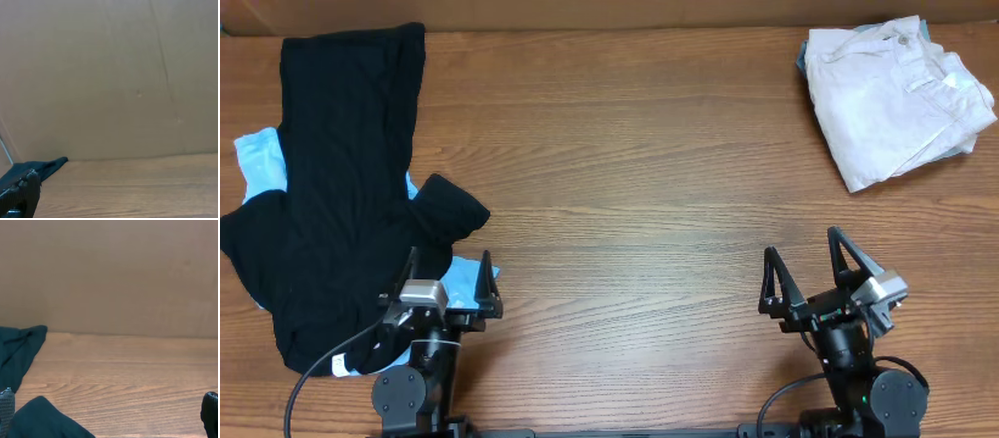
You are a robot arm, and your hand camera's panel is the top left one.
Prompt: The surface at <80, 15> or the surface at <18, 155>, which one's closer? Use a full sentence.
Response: Depth-wise, of the surface at <18, 155> and the surface at <80, 15>, the nearer is the surface at <80, 15>.

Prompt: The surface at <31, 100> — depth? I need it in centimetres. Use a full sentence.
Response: Seen from the camera, the surface at <31, 100> lies at a depth of 84.4 centimeters.

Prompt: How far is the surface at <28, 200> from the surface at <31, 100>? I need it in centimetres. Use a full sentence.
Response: The vector from the surface at <28, 200> to the surface at <31, 100> has a length of 80.6 centimeters.

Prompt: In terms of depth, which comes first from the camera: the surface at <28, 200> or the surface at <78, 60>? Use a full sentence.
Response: Between the surface at <28, 200> and the surface at <78, 60>, the lens is nearest to the surface at <28, 200>.

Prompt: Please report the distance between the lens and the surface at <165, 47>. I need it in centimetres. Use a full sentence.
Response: Seen from the camera, the surface at <165, 47> lies at a depth of 53.9 centimeters.

